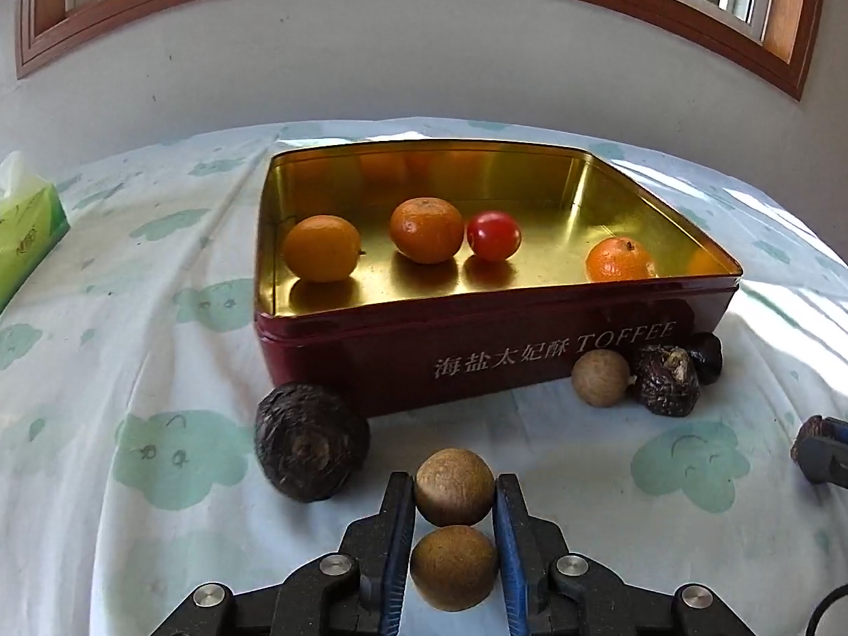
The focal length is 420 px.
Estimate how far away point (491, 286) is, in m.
0.224
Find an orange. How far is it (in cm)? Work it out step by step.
Location: (424, 227)
Endpoints: (389, 230), (463, 230)
Span in pixels = 463 - 389 = 74 px
Real span ≈ 4.0 cm
Distance = focal length × real span / span in pixels = 420 × 4.0 / 74 = 22.7 cm
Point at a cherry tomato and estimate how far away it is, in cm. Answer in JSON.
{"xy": [492, 233], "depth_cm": 22.2}
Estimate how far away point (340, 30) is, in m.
0.435
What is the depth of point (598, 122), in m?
0.584
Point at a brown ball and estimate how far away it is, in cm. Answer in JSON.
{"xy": [454, 562], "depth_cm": 9.8}
